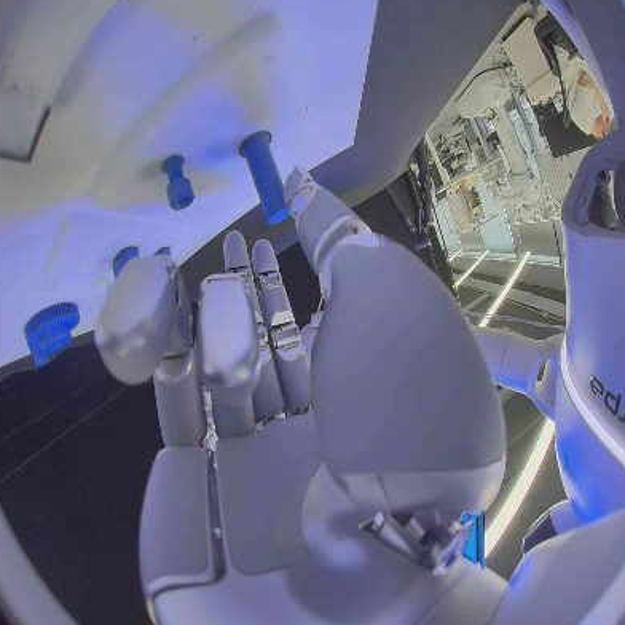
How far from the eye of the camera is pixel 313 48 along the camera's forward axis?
0.069 meters

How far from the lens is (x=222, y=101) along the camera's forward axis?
7.3 centimetres

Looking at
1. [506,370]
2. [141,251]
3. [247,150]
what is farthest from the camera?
[506,370]

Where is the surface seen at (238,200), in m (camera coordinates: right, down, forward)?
(-0.070, -0.081, 0.180)

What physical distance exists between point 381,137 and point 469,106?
2.463 meters

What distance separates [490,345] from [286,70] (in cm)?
46.4

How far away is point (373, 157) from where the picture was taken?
0.277 meters

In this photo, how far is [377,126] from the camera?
185 mm

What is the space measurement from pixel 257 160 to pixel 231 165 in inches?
1.13

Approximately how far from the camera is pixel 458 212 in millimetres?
3043

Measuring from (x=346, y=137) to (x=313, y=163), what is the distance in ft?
0.131

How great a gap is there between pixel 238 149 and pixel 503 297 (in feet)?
14.269

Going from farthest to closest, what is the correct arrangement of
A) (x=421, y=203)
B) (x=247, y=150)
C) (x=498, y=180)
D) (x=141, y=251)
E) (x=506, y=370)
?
(x=498, y=180) > (x=421, y=203) > (x=506, y=370) > (x=141, y=251) > (x=247, y=150)

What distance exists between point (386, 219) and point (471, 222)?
360.5 cm

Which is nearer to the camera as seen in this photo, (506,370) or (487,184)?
(506,370)

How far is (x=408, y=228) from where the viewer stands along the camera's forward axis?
0.637 m

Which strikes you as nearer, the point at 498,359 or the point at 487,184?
the point at 498,359

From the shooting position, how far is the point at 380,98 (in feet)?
0.441

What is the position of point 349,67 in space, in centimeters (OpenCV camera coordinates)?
(2.0, -11.3, 9.0)

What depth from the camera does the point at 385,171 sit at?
39.4 centimetres

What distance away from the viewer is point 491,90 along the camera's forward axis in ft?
3.502

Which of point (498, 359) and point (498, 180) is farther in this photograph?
point (498, 180)

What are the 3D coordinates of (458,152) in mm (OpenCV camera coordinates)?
(2538, -2190, 2753)
